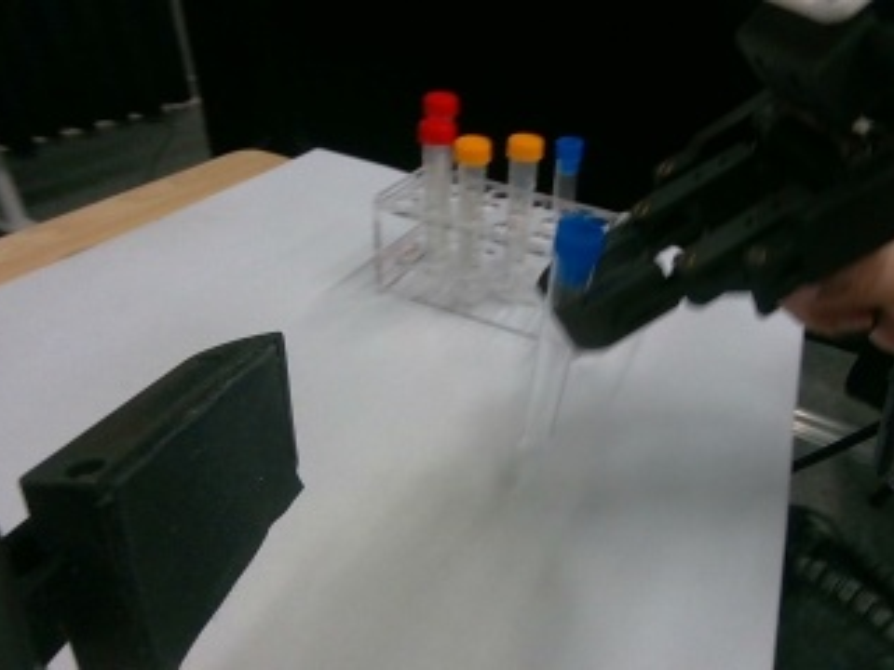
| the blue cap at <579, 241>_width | 1.5 centimetres |
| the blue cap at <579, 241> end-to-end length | 2.4 centimetres |
